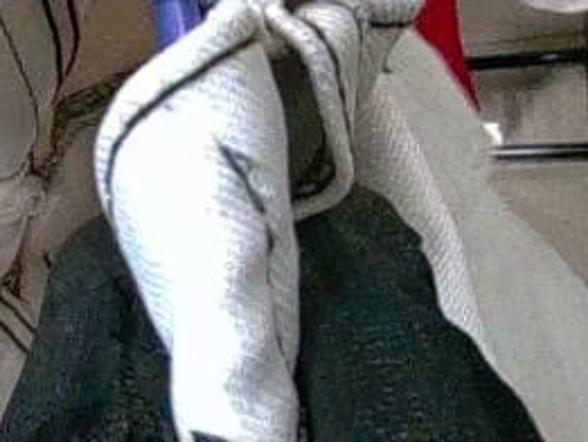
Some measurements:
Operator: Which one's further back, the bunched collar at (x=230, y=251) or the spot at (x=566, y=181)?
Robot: the spot at (x=566, y=181)
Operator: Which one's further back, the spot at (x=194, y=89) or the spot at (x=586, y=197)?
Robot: the spot at (x=586, y=197)
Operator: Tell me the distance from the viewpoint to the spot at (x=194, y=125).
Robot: 6.1 cm
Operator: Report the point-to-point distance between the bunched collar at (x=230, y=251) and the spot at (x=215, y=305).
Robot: 0.4 cm
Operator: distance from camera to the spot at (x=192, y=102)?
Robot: 6.1 cm
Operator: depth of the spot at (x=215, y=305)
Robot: 6.0 cm
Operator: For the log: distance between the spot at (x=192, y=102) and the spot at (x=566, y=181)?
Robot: 101.6 cm
